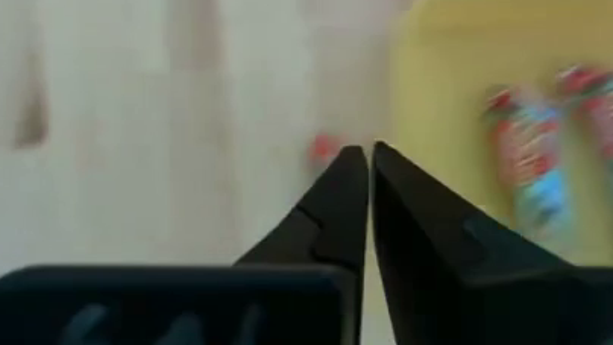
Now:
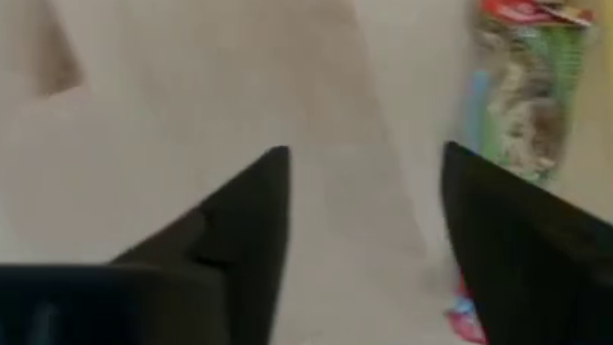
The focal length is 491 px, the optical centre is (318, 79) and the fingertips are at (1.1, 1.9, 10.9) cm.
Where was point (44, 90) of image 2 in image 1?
[19, 139]
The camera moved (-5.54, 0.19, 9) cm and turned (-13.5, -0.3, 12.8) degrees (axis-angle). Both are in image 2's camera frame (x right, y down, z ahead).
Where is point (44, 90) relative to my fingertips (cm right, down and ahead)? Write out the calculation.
Match in image 1: (19, 139)
Lens distortion: small
Corrected for the turn = (19, 139) rotated by (13.5, 0.3, -12.8) degrees = (35, 87)
Parallax in x = 35 − 44 = -9 px, too small to triangulate
Depth by eye ≈ 16.5 cm
Right of the camera = (x − centre x) × depth ÷ focal length = (44 − 318) × 16.5 ÷ 491 = -9.2 cm
Down from the camera = (y − centre y) × depth ÷ focal length = (90 − 79) × 16.5 ÷ 491 = 0.4 cm
From the fingertips = (right, down, depth) − fingertips = (-9.2, 0.4, 16.5) − (1.1, 1.9, 10.9) = (-10.3, -1.5, 5.6) cm
Between the fingers? no
